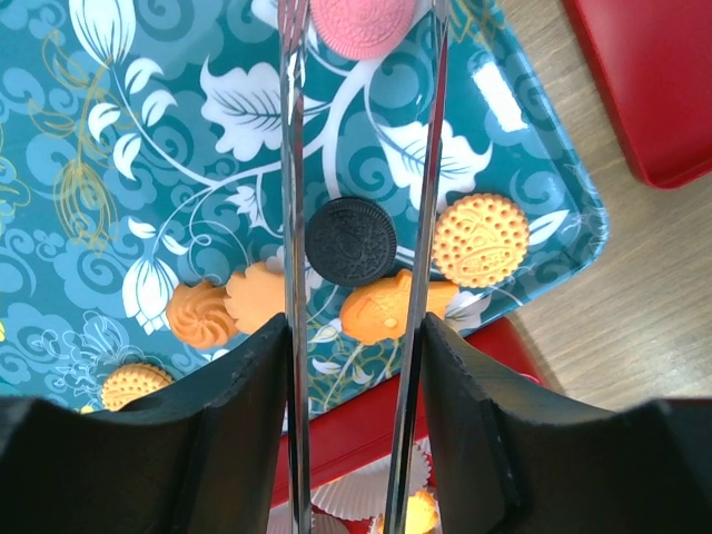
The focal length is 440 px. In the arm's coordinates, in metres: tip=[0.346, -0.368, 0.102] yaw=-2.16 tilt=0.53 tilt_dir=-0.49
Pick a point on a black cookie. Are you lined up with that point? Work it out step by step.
Black cookie: at (349, 238)
Where the gripper would land: (364, 256)
Offset right in the picture: about -0.007 m
Offset up in the picture: about 0.009 m
Picture right, in the arm's axes = (cos(yaw), sin(yaw)) = (cos(-2.16), sin(-2.16)) = (-0.556, -0.831)
Picture up, in the arm's axes = (-sin(yaw), cos(yaw)) = (0.831, -0.556)
Move = offset right * picture right + offset up * picture up = -0.007 * (-0.556, -0.831) + 0.009 * (0.831, -0.556) = (0.011, 0.001) m
Goal = tip + move = (0.346, -0.368) + (0.011, 0.001) = (0.357, -0.367) m
Length of the move = sqrt(0.011^2 + 0.001^2) = 0.011 m
Lined up (within 0.02 m)? 0.011 < 0.02, so yes
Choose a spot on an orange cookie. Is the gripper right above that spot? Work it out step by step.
Orange cookie: at (481, 241)
Where the gripper would land: (364, 256)
Offset right in the picture: about 0.056 m
Offset up in the picture: about 0.008 m
Picture right, in the arm's axes = (cos(yaw), sin(yaw)) = (cos(-2.16), sin(-2.16)) = (-0.556, -0.831)
Picture up, in the arm's axes = (-sin(yaw), cos(yaw)) = (0.831, -0.556)
Move = offset right * picture right + offset up * picture up = 0.056 * (-0.556, -0.831) + 0.008 * (0.831, -0.556) = (-0.024, -0.051) m
Goal = tip + move = (0.346, -0.368) + (-0.024, -0.051) = (0.322, -0.419) m
Length of the move = sqrt((-0.024)^2 + (-0.051)^2) = 0.056 m
Lined up (within 0.02 m)? 0.056 >= 0.02, so no
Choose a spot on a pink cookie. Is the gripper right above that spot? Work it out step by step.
Pink cookie: at (359, 28)
Where the gripper would land: (364, 256)
Offset right in the picture: about -0.002 m
Offset up in the picture: about 0.101 m
Picture right, in the arm's axes = (cos(yaw), sin(yaw)) = (cos(-2.16), sin(-2.16)) = (-0.556, -0.831)
Picture up, in the arm's axes = (-sin(yaw), cos(yaw)) = (0.831, -0.556)
Move = offset right * picture right + offset up * picture up = -0.002 * (-0.556, -0.831) + 0.101 * (0.831, -0.556) = (0.085, -0.054) m
Goal = tip + move = (0.346, -0.368) + (0.085, -0.054) = (0.431, -0.422) m
Length of the move = sqrt(0.085^2 + (-0.054)^2) = 0.101 m
Lined up (within 0.02 m)? 0.101 >= 0.02, so no
